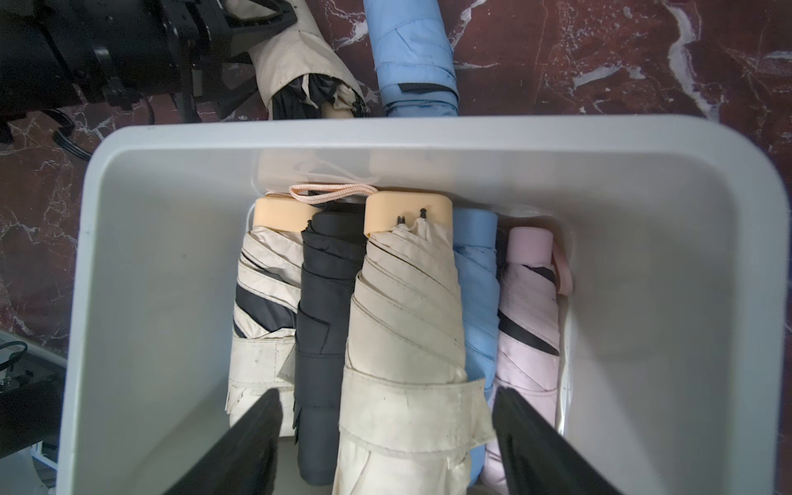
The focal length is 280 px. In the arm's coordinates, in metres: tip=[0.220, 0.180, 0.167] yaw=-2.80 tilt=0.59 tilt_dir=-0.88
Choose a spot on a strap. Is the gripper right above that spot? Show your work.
Strap: at (408, 411)
Where the gripper would land: (408, 365)
Gap right in the image ≈ 0.000 m
Gap up in the image ≈ -0.019 m
Image right, in the arm's axes = (cos(yaw), sin(yaw)) = (cos(-2.80), sin(-2.80)) = (-0.942, -0.335)
Image up, in the arm's axes = (-sin(yaw), cos(yaw)) = (0.335, -0.942)
Move = gap right * image right + gap up * image up = 0.000 * (-0.942, -0.335) + (-0.019) * (0.335, -0.942) = (-0.006, 0.018) m
Goal = tip + move = (0.220, 0.180) + (-0.006, 0.018) = (0.214, 0.198) m
Length of the move = sqrt((-0.006)^2 + 0.018^2) = 0.019 m
Lined up (within 0.02 m)? 0.019 < 0.02, so yes
